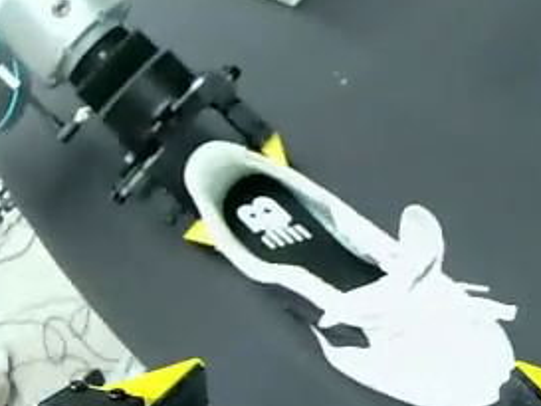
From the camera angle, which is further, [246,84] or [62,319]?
[62,319]

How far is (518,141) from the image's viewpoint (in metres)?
0.350

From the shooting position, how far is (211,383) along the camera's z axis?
36.1cm

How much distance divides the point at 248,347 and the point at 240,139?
18.3cm

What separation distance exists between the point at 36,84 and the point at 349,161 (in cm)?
48.1

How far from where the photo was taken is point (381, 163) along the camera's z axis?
0.378 metres

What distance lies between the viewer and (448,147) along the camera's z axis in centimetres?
36.6

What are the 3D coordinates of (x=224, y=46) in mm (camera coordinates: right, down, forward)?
(-58, -181, 465)

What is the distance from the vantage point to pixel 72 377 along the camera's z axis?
3.992ft

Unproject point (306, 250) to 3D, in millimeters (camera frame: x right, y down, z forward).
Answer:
(28, 38, 333)

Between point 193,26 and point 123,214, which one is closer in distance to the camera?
point 123,214

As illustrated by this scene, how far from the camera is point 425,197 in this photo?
35.9cm

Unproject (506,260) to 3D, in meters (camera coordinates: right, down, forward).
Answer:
(0.205, 0.050, 0.324)

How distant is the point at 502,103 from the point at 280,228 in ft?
0.829

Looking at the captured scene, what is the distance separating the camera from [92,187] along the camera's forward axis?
456 mm

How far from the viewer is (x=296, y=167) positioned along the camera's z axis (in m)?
0.397

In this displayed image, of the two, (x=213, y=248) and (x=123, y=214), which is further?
(x=123, y=214)

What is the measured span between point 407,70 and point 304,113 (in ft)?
0.380

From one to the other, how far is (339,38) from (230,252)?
266mm

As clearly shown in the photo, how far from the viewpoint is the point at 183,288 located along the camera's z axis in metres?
0.393

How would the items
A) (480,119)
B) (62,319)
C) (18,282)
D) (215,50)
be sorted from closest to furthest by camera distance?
1. (480,119)
2. (215,50)
3. (62,319)
4. (18,282)

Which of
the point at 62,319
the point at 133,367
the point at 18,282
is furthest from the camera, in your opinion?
the point at 18,282

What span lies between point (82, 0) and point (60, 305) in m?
1.300
